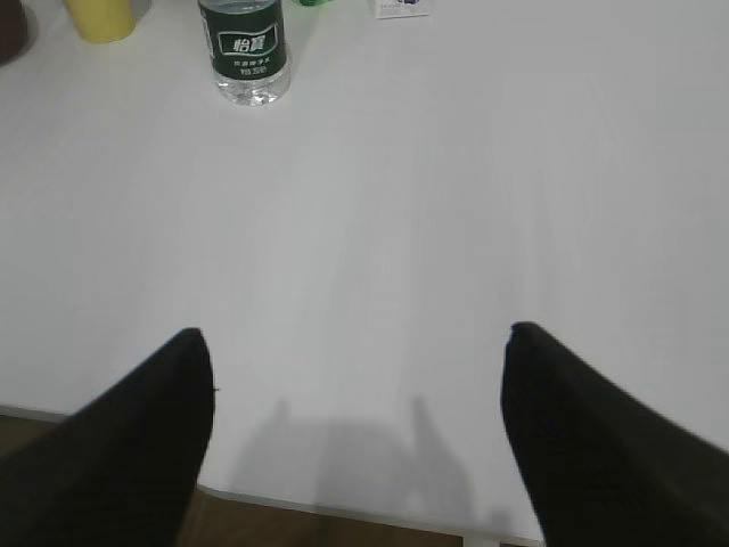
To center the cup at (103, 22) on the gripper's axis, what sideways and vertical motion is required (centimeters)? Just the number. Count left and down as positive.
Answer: 19.4, -5.5
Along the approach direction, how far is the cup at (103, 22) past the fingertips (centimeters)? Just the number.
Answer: 38.0
